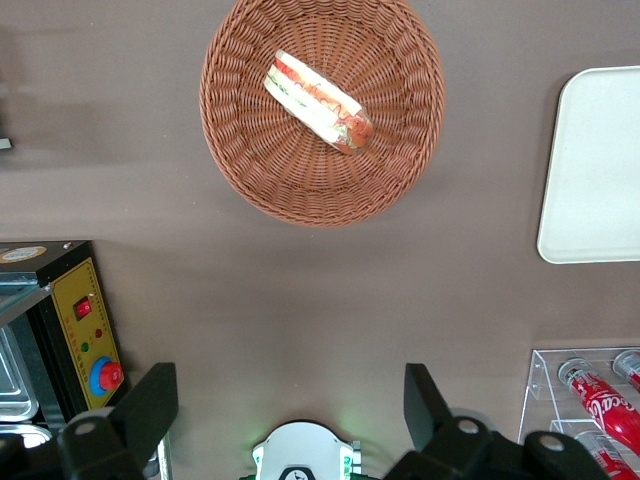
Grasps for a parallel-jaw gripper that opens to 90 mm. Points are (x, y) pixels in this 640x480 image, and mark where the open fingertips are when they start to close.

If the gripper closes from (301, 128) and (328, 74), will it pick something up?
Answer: Yes

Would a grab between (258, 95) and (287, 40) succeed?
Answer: No

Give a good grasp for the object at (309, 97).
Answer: [[296, 129], [332, 71]]

